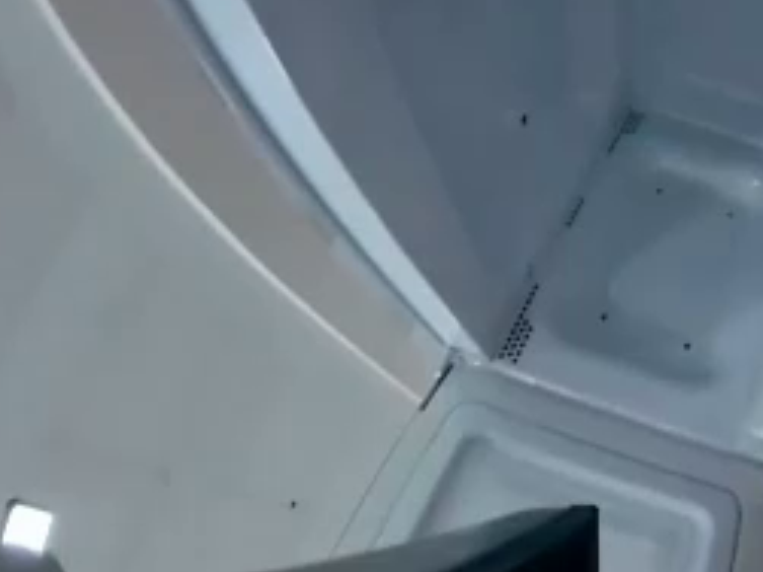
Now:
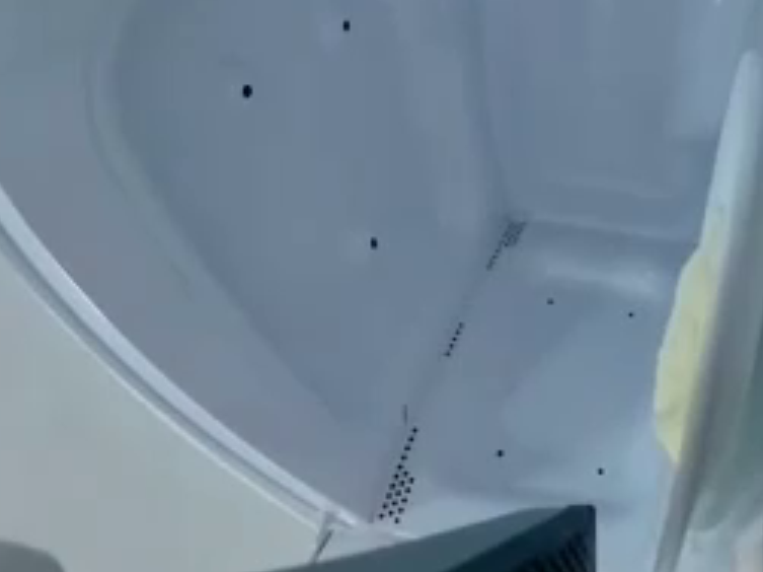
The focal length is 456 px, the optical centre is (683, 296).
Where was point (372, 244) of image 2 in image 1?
[522, 121]
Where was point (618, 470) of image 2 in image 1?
[705, 347]
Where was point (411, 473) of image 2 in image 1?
[531, 322]
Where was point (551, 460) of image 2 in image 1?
[649, 331]
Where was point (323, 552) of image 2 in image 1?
[440, 386]
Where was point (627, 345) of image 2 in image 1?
[724, 241]
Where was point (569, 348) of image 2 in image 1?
[674, 236]
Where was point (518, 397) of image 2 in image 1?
[626, 271]
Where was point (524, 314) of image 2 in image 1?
[637, 199]
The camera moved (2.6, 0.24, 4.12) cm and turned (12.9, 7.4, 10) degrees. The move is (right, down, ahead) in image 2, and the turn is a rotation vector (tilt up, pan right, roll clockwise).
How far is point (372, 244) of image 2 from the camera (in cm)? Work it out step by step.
In image 1: (522, 121)
Lens distortion: too large to triangulate
Depth ≈ 22.4 cm
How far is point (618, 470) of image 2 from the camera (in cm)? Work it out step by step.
In image 1: (705, 347)
Lens distortion: small
With the camera's turn undone = (705, 347) rotated by (-12.9, -7.4, -10) degrees = (664, 456)
Disparity in x = 664 - 618 = 46 px
Pixels from centre = 664 - 683 = -19 px
Depth = (focal length * move right - pixels from centre * move ahead) / disparity = (456 * 2.6 - (-19) * 4.12) / 46 = (1185.6 - (-78.28)) / 46 = 1263.88 / 46 = 27.5 cm
